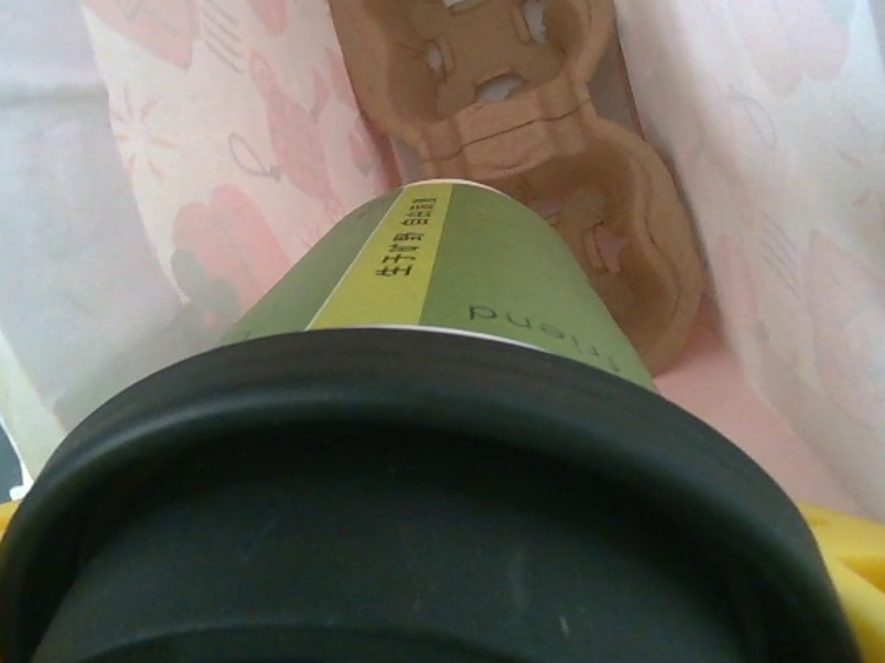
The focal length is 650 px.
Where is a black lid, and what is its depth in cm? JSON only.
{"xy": [343, 498], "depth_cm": 5.5}
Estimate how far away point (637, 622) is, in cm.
5.2
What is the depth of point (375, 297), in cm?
7.8
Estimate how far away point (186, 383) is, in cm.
6.1
